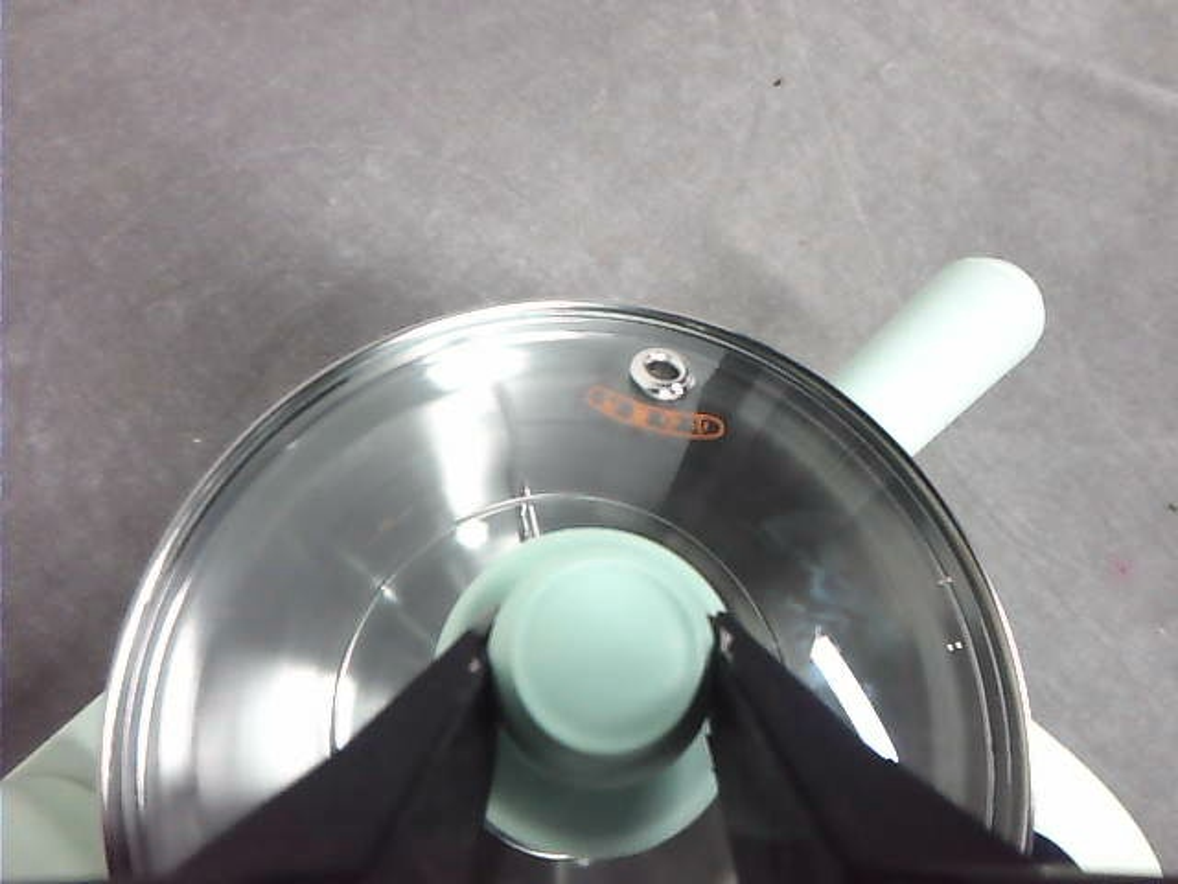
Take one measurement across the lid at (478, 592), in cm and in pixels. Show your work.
Physical span ≈ 15.7 cm
Endpoints: (138, 592), (991, 592)
Apparent span = 991 − 138 = 853 px
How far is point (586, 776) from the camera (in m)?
0.106
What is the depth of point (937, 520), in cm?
16.8
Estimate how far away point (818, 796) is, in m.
0.076
